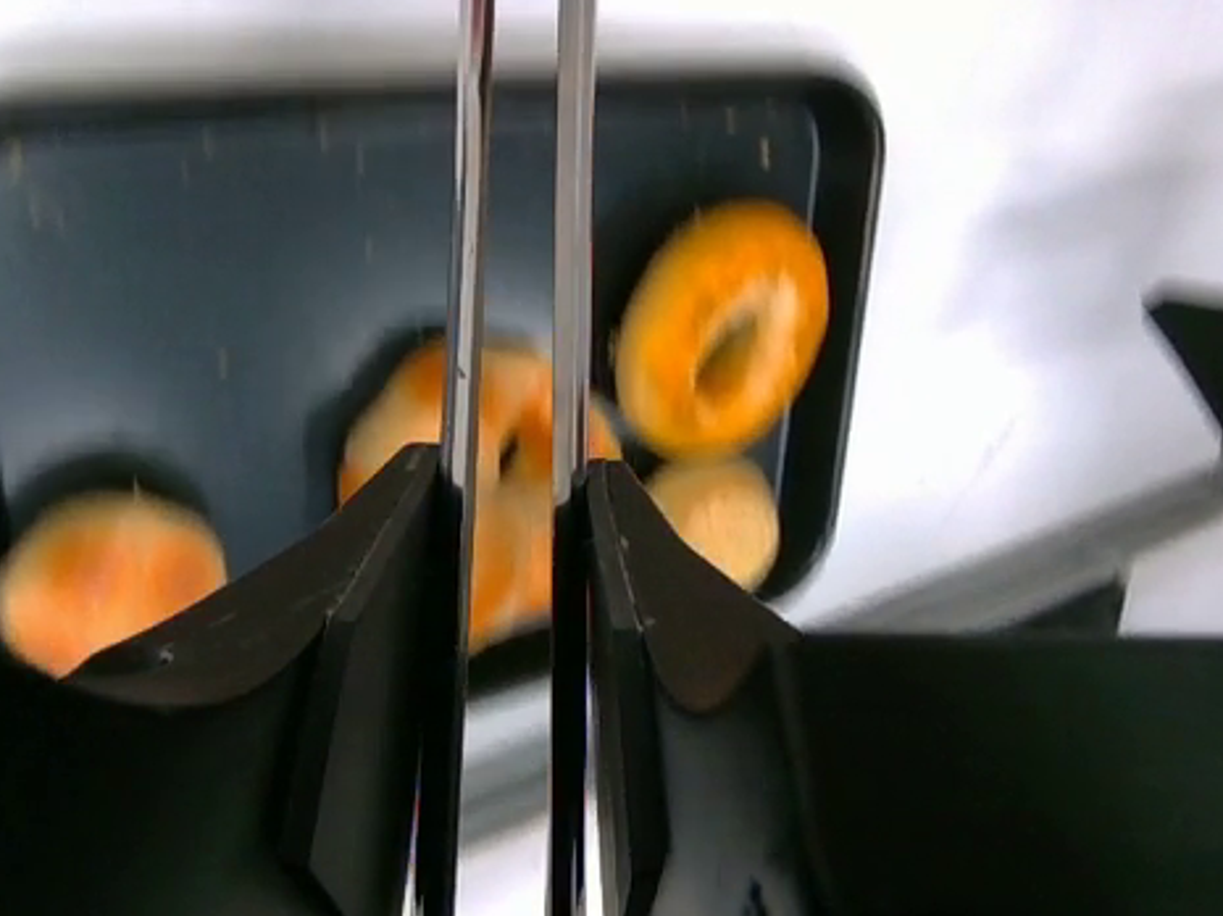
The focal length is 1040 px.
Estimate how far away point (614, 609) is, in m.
0.09
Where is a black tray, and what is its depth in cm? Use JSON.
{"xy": [164, 293], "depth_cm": 31.4}
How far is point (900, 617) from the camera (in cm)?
55.6
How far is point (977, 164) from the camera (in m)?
0.47
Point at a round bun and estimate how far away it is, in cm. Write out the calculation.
Position in the image: (724, 322)
Opposite edges: (660, 453), (783, 208)
Size in the image = √((783 − 660)² + (453 − 208)²) = 274 px
True size ≈ 10.3 cm
Distance from the camera = focal length × true size / size in the image = 1040 × 10.3 / 274 = 39.1 cm
